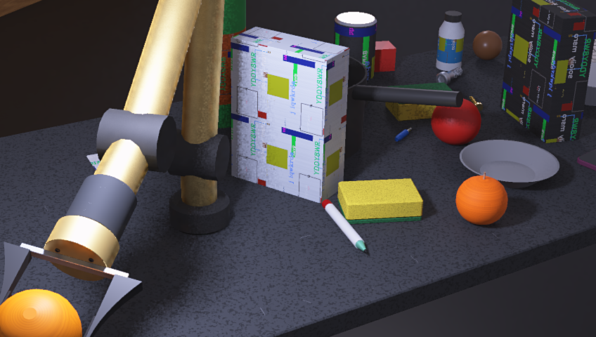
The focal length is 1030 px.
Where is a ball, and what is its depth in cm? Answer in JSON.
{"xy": [487, 45], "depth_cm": 191.2}
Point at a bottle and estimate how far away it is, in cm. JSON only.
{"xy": [450, 42], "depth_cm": 186.5}
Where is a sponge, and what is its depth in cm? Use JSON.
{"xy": [379, 201], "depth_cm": 135.5}
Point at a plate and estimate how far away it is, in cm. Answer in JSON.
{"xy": [509, 162], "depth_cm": 153.4}
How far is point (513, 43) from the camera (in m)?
1.67
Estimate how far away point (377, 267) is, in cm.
126.6
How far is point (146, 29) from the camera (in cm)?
462.1
